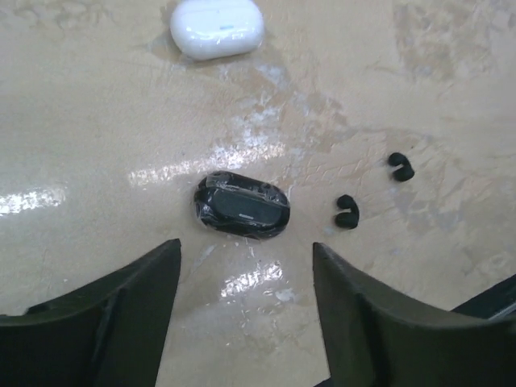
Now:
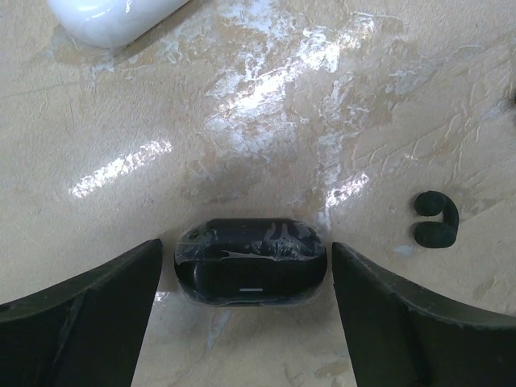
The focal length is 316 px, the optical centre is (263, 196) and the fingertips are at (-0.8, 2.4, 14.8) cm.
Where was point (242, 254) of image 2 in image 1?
[248, 190]
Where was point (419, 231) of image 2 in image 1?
[338, 219]
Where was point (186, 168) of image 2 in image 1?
[212, 141]
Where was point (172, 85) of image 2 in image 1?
[217, 91]
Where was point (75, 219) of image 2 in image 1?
[124, 150]
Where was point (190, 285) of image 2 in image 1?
[207, 204]
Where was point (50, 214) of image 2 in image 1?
[106, 141]
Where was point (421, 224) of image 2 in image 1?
[339, 215]
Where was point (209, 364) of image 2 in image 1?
[186, 287]
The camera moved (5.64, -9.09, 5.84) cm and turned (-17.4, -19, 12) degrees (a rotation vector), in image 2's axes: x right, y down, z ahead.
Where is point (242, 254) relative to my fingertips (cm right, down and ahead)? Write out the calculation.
Same point in image 1: (248, 190)
Lens distortion: small
With the camera's turn undone = (248, 190) rotated by (17.4, 19, -12) degrees = (346, 80)
Disparity in y = 80 − 254 = -174 px
Pixels from centre = 80 − 196 = -116 px
Depth = (focal length × move down − pixels from centre × move ahead) / disparity = (316 × (-9.09) − (-116) × 5.84) / (-174) = (-2872.44 − (-677.44)) / (-174) = -2195 / (-174) = 12.6 cm
Right of the camera = (x − centre x) × depth / focal length = (242 − 263) × 12.6 / 316 = -0.8 cm
Down from the camera = (y − centre y) × depth / focal length = (254 − 196) × 12.6 / 316 = 2.3 cm
From the fingertips = (right, down, depth) − fingertips = (-0.8, 2.3, 12.6) − (-0.8, 2.4, 14.8) = (0.0, -0.1, -2.2) cm
Between the fingers? maybe
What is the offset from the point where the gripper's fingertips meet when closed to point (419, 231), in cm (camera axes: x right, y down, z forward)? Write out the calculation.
Same point in image 1: (338, 219)
Lens distortion: small
With the camera's turn undone = (338, 219) rotated by (17.4, 19, -12) degrees = (461, 85)
Disparity in y = 85 − 231 = -146 px
Pixels from centre = 85 − 196 = -111 px
Depth = (focal length × move down − pixels from centre × move ahead) / disparity = (316 × (-9.09) − (-111) × 5.84) / (-146) = (-2872.44 − (-648.24)) / (-146) = -2224.2 / (-146) = 15.2 cm
Right of the camera = (x − centre x) × depth / focal length = (419 − 263) × 15.2 / 316 = 7.5 cm
Down from the camera = (y − centre y) × depth / focal length = (231 − 196) × 15.2 / 316 = 1.7 cm
From the fingertips = (right, down, depth) − fingertips = (7.5, 1.7, 15.2) − (-0.8, 2.4, 14.8) = (8.3, -0.7, 0.4) cm
Between the fingers? no
